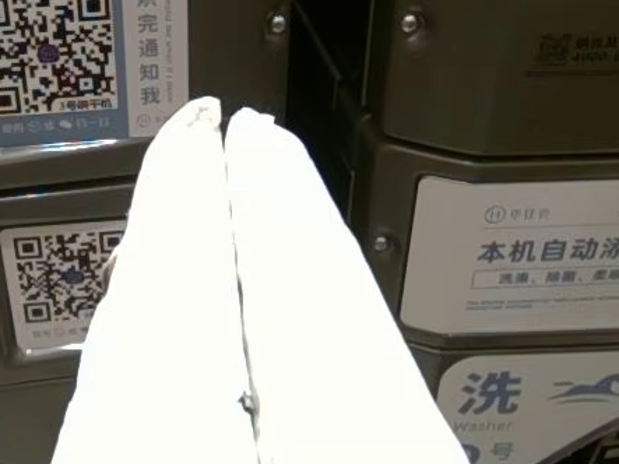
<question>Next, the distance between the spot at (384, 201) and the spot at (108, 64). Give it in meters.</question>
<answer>0.180 m</answer>
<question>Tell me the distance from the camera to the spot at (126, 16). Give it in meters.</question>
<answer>0.409 m</answer>
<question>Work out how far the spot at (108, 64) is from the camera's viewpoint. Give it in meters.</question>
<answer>0.421 m</answer>
